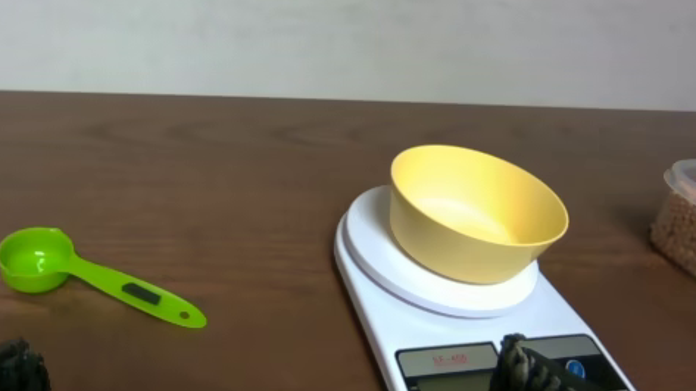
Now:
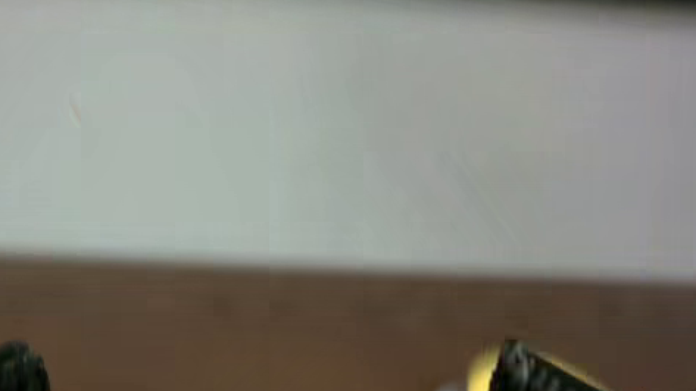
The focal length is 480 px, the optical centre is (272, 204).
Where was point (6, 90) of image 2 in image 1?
out of view
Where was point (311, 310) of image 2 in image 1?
[217, 137]
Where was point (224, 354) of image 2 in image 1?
[115, 180]
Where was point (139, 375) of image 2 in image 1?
[7, 205]
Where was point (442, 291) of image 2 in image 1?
[358, 118]
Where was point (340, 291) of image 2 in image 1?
[249, 120]
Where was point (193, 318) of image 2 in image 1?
[76, 148]
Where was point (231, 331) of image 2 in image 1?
[124, 159]
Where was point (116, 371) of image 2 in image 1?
out of view
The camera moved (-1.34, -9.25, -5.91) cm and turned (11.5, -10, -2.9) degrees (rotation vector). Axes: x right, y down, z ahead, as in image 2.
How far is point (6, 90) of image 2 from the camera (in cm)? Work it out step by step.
In image 1: out of view, so can't triangulate
Depth ≈ 51.7 cm
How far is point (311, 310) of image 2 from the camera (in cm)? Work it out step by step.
In image 1: (217, 137)
Lens distortion: small
Corrected for the turn = (217, 137) rotated by (-11.5, 10, 2.9) degrees = (302, 234)
Parallax in y = 234 − 310 = -76 px
Pixels from centre = 234 − 204 = 30 px
Depth = (focal length × move down − pixels from centre × move ahead) ÷ parallax = (480 × (-9.25) − 30 × (-5.91)) ÷ (-76) = (-4440 − (-177.3)) ÷ (-76) = -4262.7 ÷ (-76) = 56.1 cm
